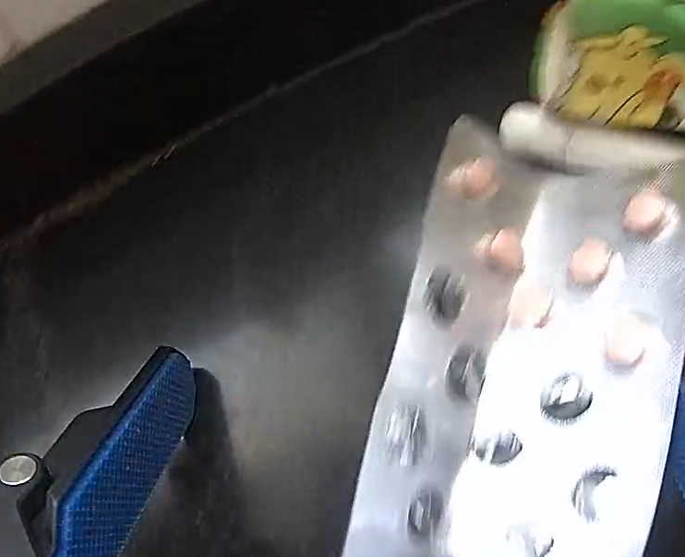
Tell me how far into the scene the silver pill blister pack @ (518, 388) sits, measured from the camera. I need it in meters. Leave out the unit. 0.110
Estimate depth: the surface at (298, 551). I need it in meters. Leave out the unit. 0.110
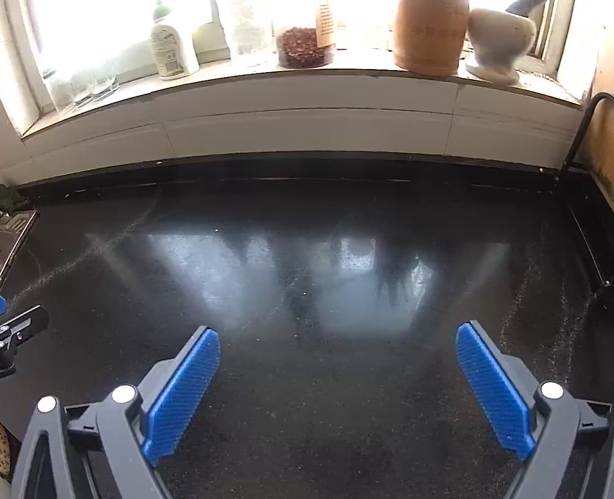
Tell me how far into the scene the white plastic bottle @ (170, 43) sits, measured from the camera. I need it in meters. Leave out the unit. 0.356
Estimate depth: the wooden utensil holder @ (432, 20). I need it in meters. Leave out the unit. 0.269
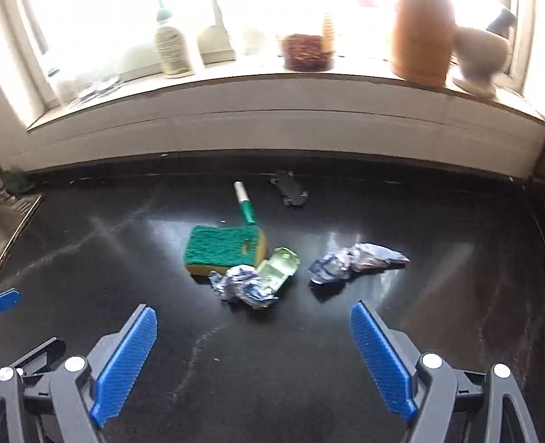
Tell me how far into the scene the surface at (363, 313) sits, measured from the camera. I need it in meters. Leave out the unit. 0.104
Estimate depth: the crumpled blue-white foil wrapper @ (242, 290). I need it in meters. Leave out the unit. 0.292
